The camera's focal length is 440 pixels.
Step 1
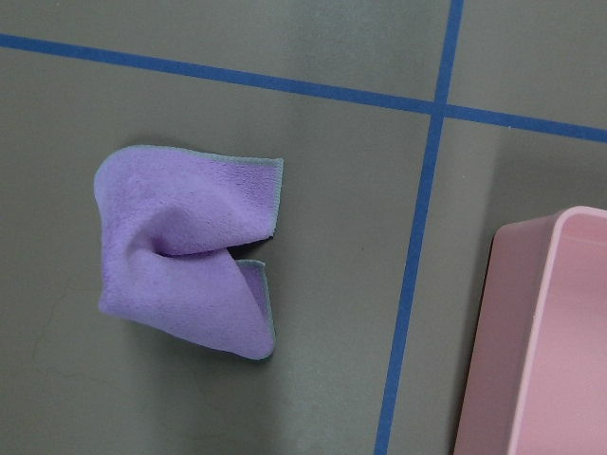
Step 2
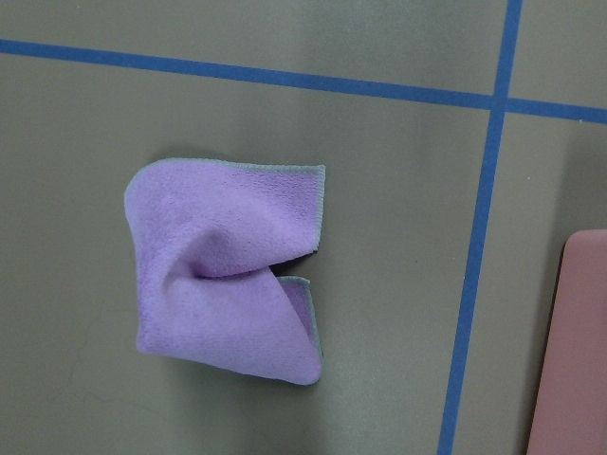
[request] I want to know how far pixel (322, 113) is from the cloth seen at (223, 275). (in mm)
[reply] 136mm.
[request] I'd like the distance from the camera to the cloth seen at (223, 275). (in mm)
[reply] 285mm.
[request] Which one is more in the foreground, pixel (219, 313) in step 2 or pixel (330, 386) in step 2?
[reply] Pixel (219, 313) in step 2.
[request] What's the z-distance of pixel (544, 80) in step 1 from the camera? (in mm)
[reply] 346mm.
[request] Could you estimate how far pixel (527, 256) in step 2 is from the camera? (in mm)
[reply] 311mm.
